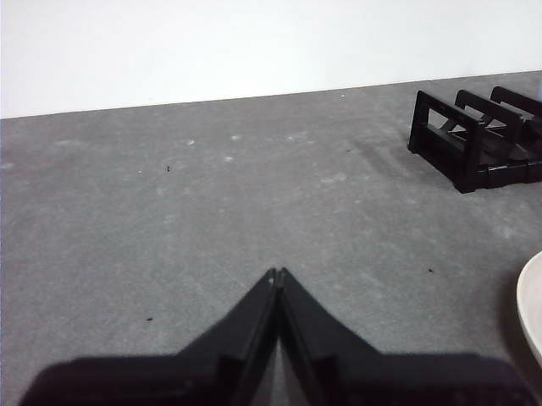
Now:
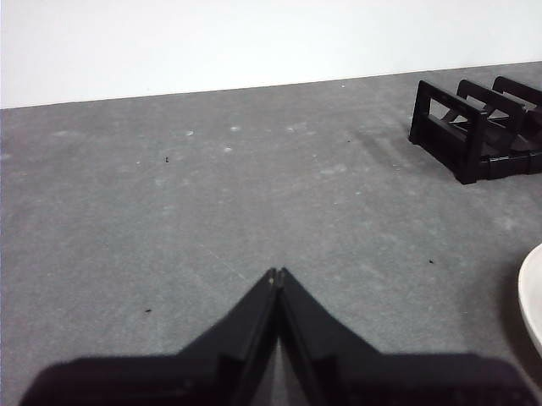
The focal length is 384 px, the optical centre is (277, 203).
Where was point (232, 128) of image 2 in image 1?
[233, 138]
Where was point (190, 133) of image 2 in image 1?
[192, 142]
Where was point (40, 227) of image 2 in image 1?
[42, 235]
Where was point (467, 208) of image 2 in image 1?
[466, 217]
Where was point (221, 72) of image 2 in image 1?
[222, 82]
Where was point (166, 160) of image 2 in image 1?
[167, 169]
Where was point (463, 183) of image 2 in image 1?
[462, 192]
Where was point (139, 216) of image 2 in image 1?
[140, 224]
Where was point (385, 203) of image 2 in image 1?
[385, 212]
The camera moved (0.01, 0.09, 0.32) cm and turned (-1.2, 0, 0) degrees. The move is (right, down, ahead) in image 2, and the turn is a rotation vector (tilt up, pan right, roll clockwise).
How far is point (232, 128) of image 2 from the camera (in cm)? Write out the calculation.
Same point in image 1: (233, 138)
Lens distortion: small
Corrected for the turn = (233, 138) rotated by (1.2, 0, 0) degrees = (233, 130)
Parallax in y = 130 - 128 = 2 px, too small to triangulate
Depth ≈ 56.4 cm
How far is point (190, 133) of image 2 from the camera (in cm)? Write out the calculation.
Same point in image 1: (192, 142)
Lens distortion: small
Corrected for the turn = (192, 142) rotated by (1.2, 0, 0) degrees = (192, 134)
Parallax in x = 192 - 190 = 2 px, too small to triangulate
Depth ≈ 55.6 cm
